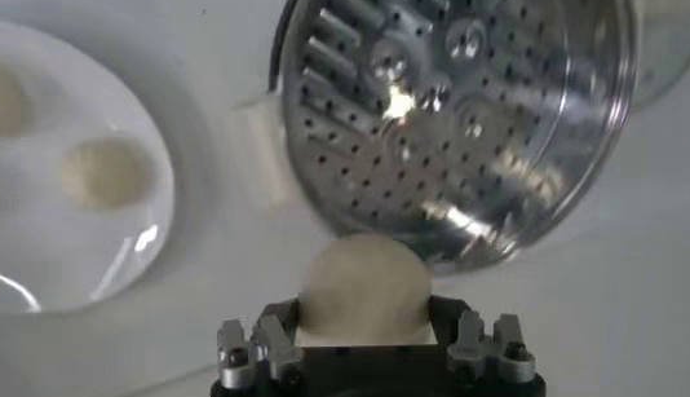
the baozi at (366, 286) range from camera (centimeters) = 20.0
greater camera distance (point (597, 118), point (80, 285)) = point (80, 285)
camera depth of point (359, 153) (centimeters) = 40.0
